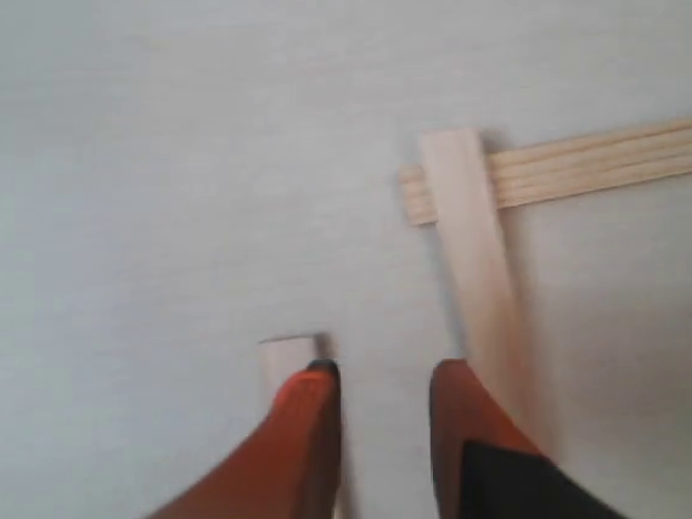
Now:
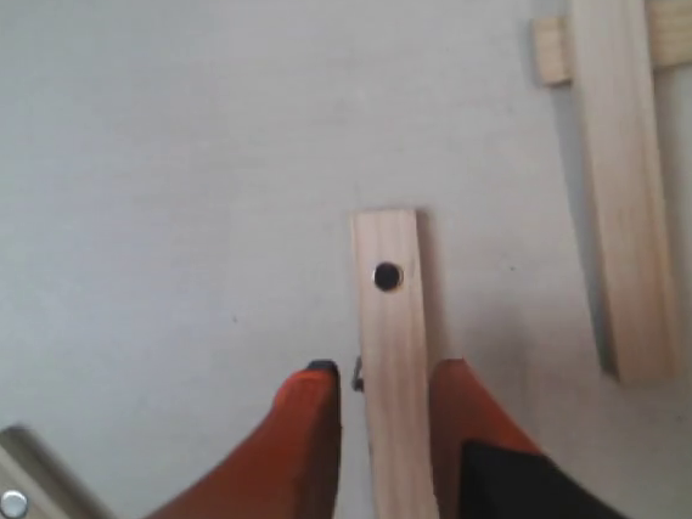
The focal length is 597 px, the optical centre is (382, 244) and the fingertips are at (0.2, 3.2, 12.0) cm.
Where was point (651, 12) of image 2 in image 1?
[490, 163]
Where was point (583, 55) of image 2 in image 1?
[438, 198]
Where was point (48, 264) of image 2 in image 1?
out of view
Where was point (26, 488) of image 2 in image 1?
out of view
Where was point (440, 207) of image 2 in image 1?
[335, 332]
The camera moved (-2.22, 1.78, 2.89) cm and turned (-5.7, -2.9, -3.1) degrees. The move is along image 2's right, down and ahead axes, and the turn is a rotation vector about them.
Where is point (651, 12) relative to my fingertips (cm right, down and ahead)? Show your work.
Same point in image 1: (490, 163)
Lens distortion: small
Corrected for the turn = (490, 163) rotated by (5.7, 2.9, 3.1) degrees = (530, 107)
Disparity in x = 530 − 651 = -121 px
Pixels from centre = 530 − 382 = 148 px
Depth = (focal length × move right − pixels from centre × move ahead) ÷ disparity = (597 × (-2.22) − 148 × 2.89) ÷ (-121) = (-1325.34 − 427.72) ÷ (-121) = -1753.06 ÷ (-121) = 14.5 cm
Right of the camera = (x − centre x) × depth ÷ focal length = (651 − 382) × 14.5 ÷ 597 = 6.5 cm
Down from the camera = (y − centre y) × depth ÷ focal length = (12 − 244) × 14.5 ÷ 597 = -5.6 cm
From the fingertips = (right, down, depth) − fingertips = (6.5, -5.6, 14.5) − (0.2, 3.2, 12.0) = (6.3, -8.8, 2.5) cm
If I closed now, would that point be between the fingertips? no
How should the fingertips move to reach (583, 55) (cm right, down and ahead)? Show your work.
Same point in image 1: (438, 198)
Lens distortion: small
Corrected for the turn = (438, 198) rotated by (5.7, 2.9, 3.1) degrees = (474, 141)
Disparity in x = 474 − 583 = -109 px
Pixels from centre = 474 − 382 = 92 px
Depth = (focal length × move right − pixels from centre × move ahead) ÷ disparity = (597 × (-2.22) − 92 × 2.89) ÷ (-109) = (-1325.34 − 265.88) ÷ (-109) = -1591.22 ÷ (-109) = 14.6 cm
Right of the camera = (x − centre x) × depth ÷ focal length = (583 − 382) × 14.6 ÷ 597 = 4.9 cm
Down from the camera = (y − centre y) × depth ÷ focal length = (55 − 244) × 14.6 ÷ 597 = -4.6 cm
From the fingertips = (right, down, depth) − fingertips = (4.9, -4.6, 14.6) − (0.2, 3.2, 12.0) = (4.7, -7.8, 2.6) cm
If I closed now, would that point be between the fingertips? no
